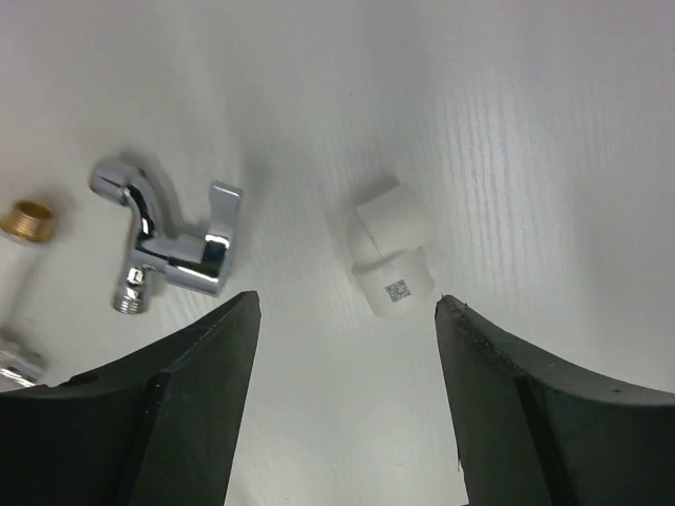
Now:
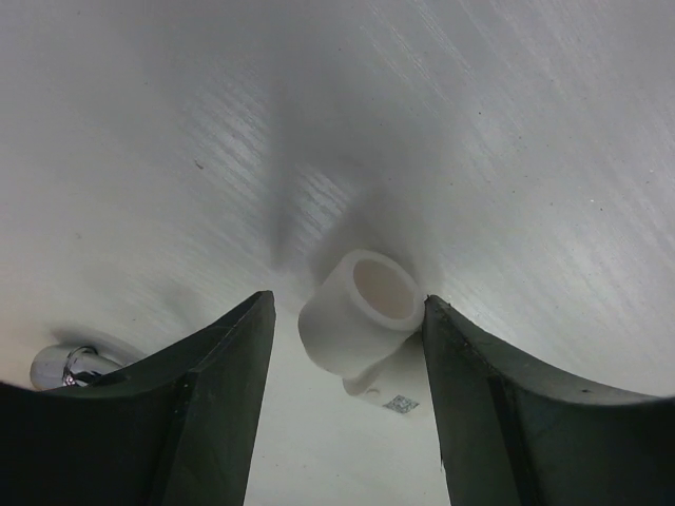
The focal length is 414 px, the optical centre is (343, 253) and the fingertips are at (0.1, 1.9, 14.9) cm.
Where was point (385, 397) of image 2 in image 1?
[392, 279]
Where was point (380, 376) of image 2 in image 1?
[398, 258]
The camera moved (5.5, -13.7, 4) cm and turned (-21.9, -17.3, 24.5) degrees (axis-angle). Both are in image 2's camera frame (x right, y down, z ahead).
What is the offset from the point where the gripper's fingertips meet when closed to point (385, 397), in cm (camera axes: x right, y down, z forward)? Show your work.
Match in image 1: (392, 279)
Lens distortion: small
With the camera's turn undone = (392, 279) rotated by (21.9, 17.3, -24.5) degrees = (503, 58)
Shift in y = 58 − 397 = -339 px
Pixels from centre = 58 − 253 = -195 px
Depth = (focal length × move down − pixels from centre × move ahead) / shift = (414 × (-13.7) − (-195) × 4) / (-339) = (-5671.8 − (-780)) / (-339) = -4891.8 / (-339) = 14.4 cm
Right of the camera = (x − centre x) × depth / focal length = (385 − 343) × 14.4 / 414 = 1.5 cm
Down from the camera = (y − centre y) × depth / focal length = (397 − 253) × 14.4 / 414 = 5.0 cm
From the fingertips = (right, down, depth) − fingertips = (1.5, 5.0, 14.4) − (0.1, 1.9, 14.9) = (1.4, 3.1, -0.5) cm
Between the fingers? maybe
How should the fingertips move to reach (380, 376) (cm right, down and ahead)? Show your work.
Match in image 1: (398, 258)
Lens distortion: small
With the camera's turn undone = (398, 258) rotated by (21.9, 17.3, -24.5) degrees = (502, 30)
Shift in y = 30 − 376 = -346 px
Pixels from centre = 30 − 253 = -223 px
Depth = (focal length × move down − pixels from centre × move ahead) / shift = (414 × (-13.7) − (-223) × 4) / (-346) = (-5671.8 − (-892)) / (-346) = -4779.8 / (-346) = 13.8 cm
Right of the camera = (x − centre x) × depth / focal length = (380 − 343) × 13.8 / 414 = 1.2 cm
Down from the camera = (y − centre y) × depth / focal length = (376 − 253) × 13.8 / 414 = 4.1 cm
From the fingertips = (right, down, depth) − fingertips = (1.2, 4.1, 13.8) − (0.1, 1.9, 14.9) = (1.1, 2.2, -1.1) cm
Between the fingers? yes
